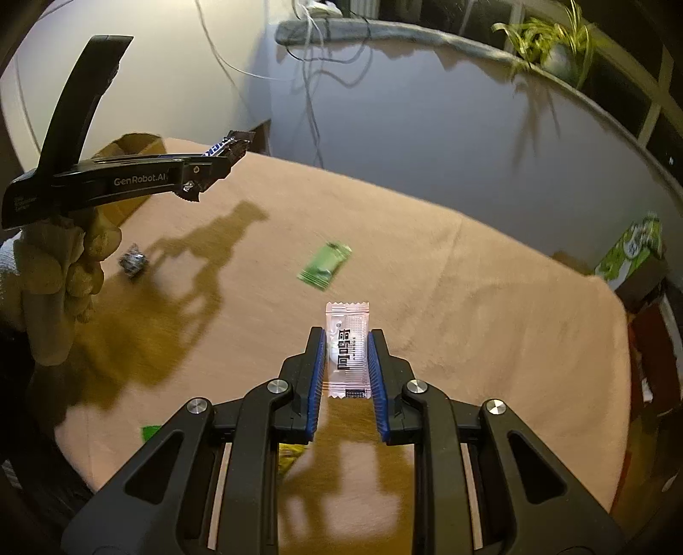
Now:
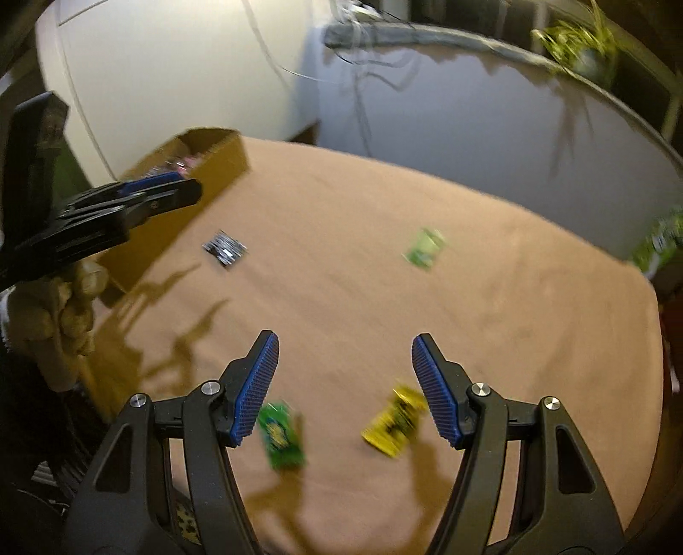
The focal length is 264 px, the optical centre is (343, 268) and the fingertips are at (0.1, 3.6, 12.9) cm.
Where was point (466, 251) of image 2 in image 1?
[374, 265]
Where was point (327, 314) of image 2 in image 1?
[208, 333]
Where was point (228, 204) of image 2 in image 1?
[146, 214]
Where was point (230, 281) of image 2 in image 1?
[133, 294]
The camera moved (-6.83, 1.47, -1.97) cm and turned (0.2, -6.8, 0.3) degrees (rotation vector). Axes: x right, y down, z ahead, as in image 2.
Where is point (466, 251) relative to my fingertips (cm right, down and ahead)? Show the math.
In image 1: (374, 265)
Lens distortion: too large to triangulate
Depth: about 23.5 cm
Right of the camera: about 12.0 cm
Down from the camera: about -1.7 cm
From the fingertips = (right, down, depth) - fingertips = (12.0, -1.7, 23.5) - (0.1, 3.6, 12.9) = (11.9, -5.3, 10.6) cm
If I closed now, would that point be between the fingertips? no
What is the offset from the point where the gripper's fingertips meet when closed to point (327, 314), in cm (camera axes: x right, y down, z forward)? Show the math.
In image 1: (208, 333)
Lens distortion: too large to triangulate
Depth: about 20.6 cm
Right of the camera = (x - centre x) * depth / focal length = (327 - 343) * 20.6 / 264 = -1.2 cm
Down from the camera = (y - centre y) * depth / focal length = (314 - 268) * 20.6 / 264 = 3.6 cm
From the fingertips = (right, down, depth) - fingertips = (-1.2, 3.6, 20.6) - (0.1, 3.6, 12.9) = (-1.3, 0.0, 7.7) cm
If I closed now, would that point be between the fingertips? no
